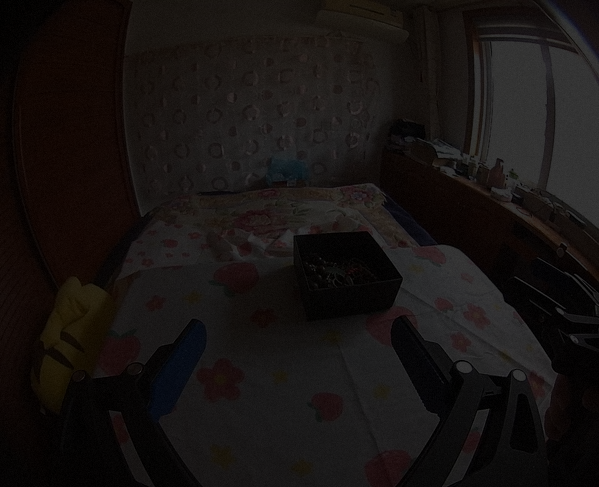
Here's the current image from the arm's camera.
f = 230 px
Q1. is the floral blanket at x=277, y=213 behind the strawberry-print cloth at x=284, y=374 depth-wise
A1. Yes.

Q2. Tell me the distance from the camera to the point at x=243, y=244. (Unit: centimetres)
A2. 91

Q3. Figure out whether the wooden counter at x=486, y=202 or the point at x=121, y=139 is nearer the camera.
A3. point at x=121, y=139

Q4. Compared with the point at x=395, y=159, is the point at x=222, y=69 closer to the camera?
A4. Yes.

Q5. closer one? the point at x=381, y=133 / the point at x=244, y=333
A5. point at x=244, y=333

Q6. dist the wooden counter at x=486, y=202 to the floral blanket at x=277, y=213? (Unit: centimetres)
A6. 126

